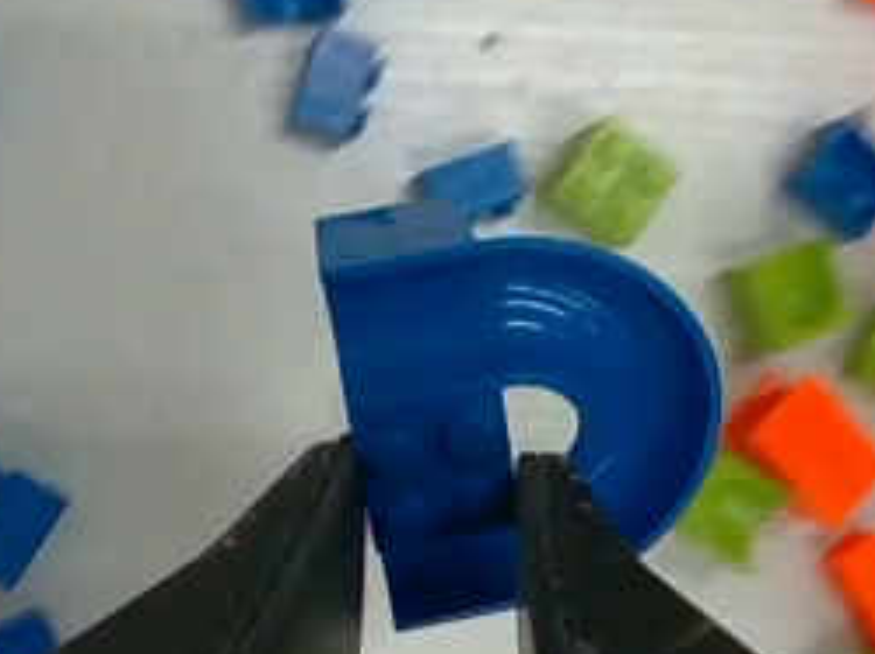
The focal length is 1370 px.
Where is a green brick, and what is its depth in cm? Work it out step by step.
Position in the image: (614, 180)
Edges: (563, 150), (652, 212)
Span in pixels = √((652 - 563)² + (212 - 150)²) = 108 px
True span ≈ 1.8 cm
Depth = focal length × true span / span in pixels = 1370 × 1.8 / 108 = 22.8 cm
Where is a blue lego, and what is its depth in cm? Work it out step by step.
Position in the image: (449, 320)
Edges: (350, 426), (711, 354)
Span in pixels = √((711 - 350)² + (426 - 354)²) = 368 px
True span ≈ 3.9 cm
Depth = focal length × true span / span in pixels = 1370 × 3.9 / 368 = 14.5 cm
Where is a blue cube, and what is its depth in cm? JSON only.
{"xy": [845, 173], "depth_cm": 24.0}
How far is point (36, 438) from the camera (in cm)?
21.1
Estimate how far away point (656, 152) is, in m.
0.23
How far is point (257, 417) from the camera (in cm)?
22.0
